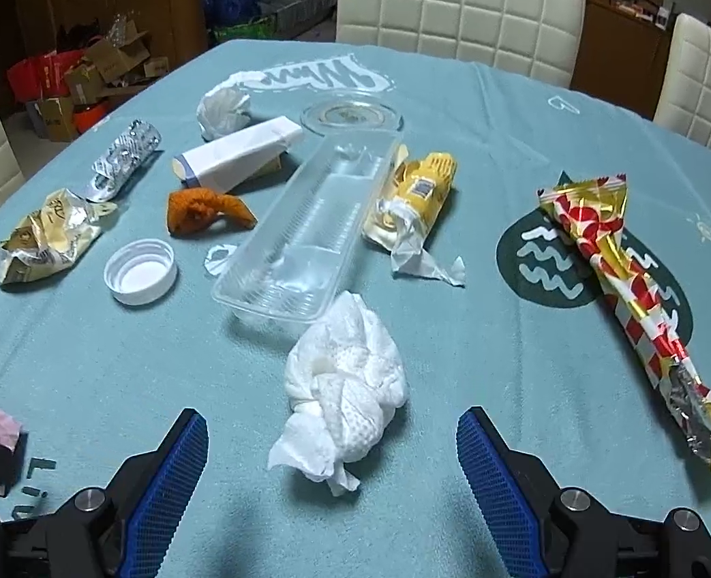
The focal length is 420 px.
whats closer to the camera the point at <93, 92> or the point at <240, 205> the point at <240, 205>
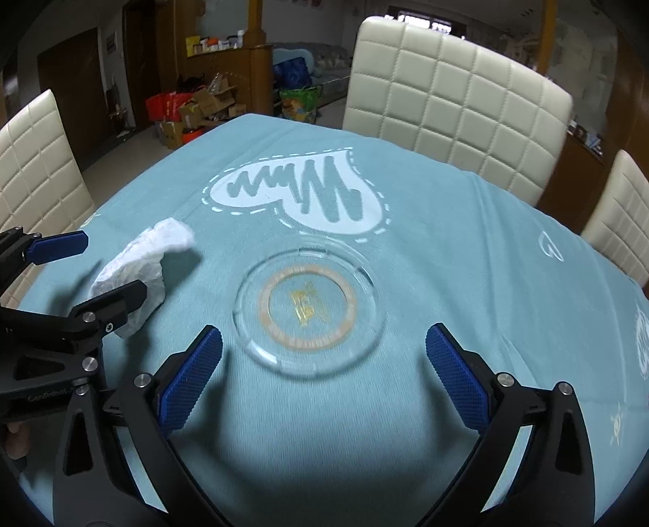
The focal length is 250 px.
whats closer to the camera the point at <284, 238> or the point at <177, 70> the point at <284, 238>
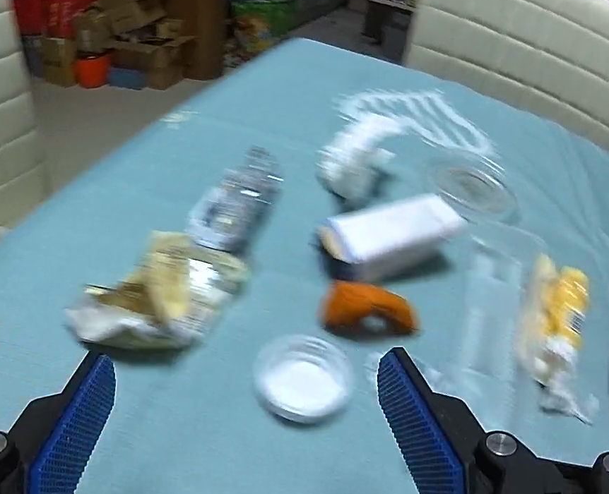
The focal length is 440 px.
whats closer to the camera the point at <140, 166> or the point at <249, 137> the point at <140, 166>
